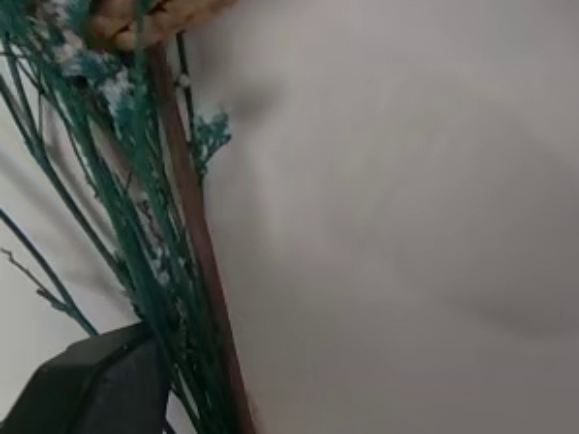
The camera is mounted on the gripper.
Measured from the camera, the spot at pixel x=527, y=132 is 11.8 centimetres away.
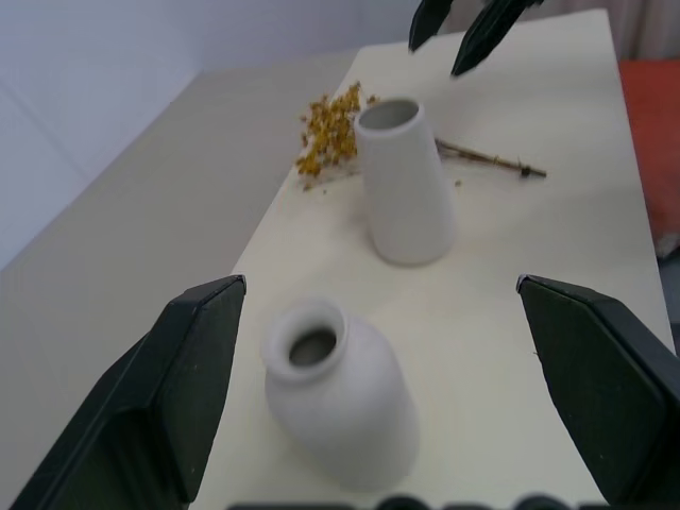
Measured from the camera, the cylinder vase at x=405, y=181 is 32.7 centimetres away.
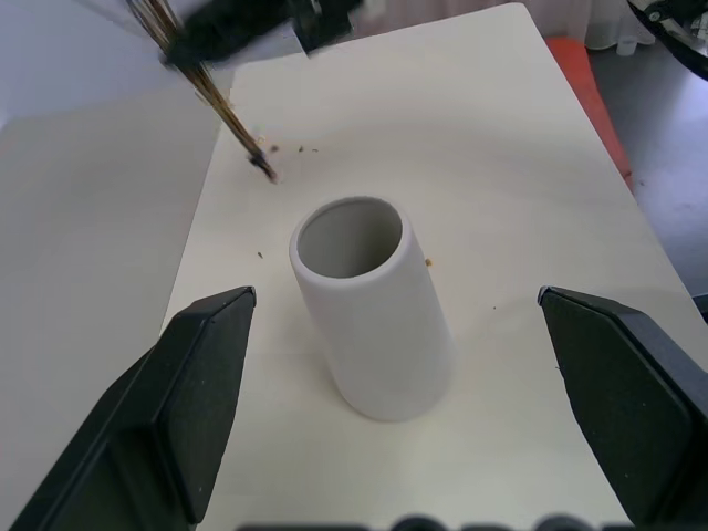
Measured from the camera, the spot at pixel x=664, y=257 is 30.0 centimetres away.
